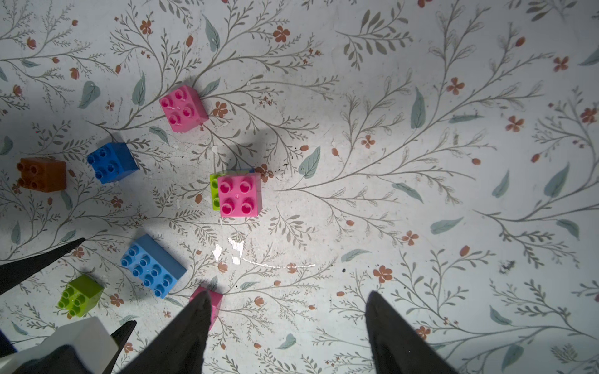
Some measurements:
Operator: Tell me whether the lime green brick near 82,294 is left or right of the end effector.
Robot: Left
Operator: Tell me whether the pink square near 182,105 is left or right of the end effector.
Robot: Left
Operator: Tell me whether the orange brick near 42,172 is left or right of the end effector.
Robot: Left
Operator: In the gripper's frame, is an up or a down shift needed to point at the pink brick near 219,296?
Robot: Down
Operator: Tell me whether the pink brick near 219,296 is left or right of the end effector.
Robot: Left
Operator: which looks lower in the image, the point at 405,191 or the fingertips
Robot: The fingertips
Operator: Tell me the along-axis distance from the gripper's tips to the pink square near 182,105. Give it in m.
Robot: Approximately 0.15 meters
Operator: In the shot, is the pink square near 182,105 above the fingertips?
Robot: Yes
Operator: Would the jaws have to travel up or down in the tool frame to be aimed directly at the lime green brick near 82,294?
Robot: Down
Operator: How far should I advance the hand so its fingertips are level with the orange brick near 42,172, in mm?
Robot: Approximately 145 millimeters
